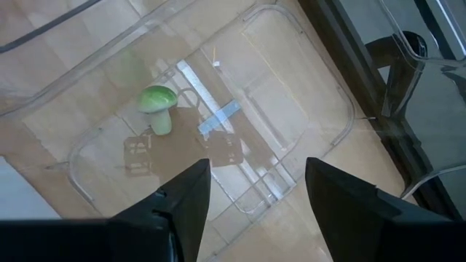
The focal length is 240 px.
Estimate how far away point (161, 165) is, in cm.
19.0
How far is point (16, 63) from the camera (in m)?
0.165
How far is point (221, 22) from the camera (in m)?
0.199
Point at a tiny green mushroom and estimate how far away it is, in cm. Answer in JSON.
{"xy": [157, 98], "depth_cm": 16.3}
